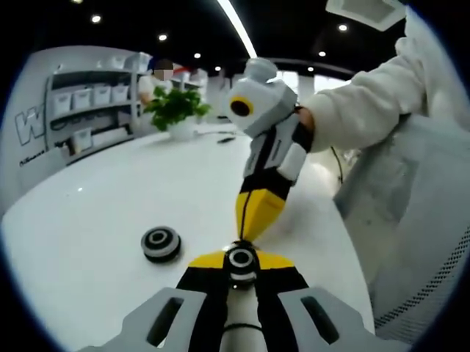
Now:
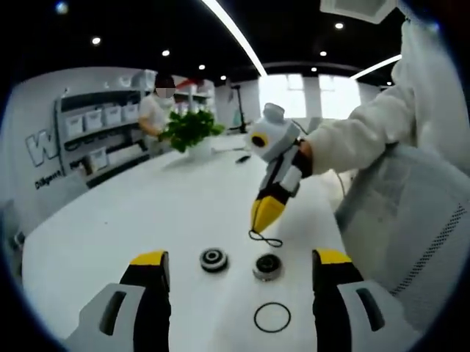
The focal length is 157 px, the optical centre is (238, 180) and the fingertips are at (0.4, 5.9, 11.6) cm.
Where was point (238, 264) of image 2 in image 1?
[197, 255]
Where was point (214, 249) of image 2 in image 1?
[163, 228]
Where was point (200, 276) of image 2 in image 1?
[141, 266]
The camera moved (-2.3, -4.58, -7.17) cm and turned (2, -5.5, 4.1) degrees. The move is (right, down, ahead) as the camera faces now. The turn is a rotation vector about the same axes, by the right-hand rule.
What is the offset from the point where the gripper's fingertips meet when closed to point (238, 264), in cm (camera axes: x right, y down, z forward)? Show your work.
In image 1: (197, 255)
Lens distortion: too large to triangulate
Depth ≈ 21.7 cm
Right of the camera ≈ 0.0 cm
Down from the camera ≈ 13.0 cm
Offset = (right, down, depth) − fingertips = (0.0, 13.0, 21.7) − (0.4, 5.9, 11.6) = (-0.4, 7.1, 10.1) cm
If I closed now, would that point be between the fingertips? no
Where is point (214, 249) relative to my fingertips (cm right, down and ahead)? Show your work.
In image 1: (163, 228)
Lens distortion: too large to triangulate
Depth ≈ 22.7 cm
Right of the camera ≈ -3.8 cm
Down from the camera ≈ 10.8 cm
Offset = (right, down, depth) − fingertips = (-3.8, 10.8, 22.7) − (0.4, 5.9, 11.6) = (-4.2, 4.9, 11.1) cm
If I closed now, would that point be between the fingertips? no
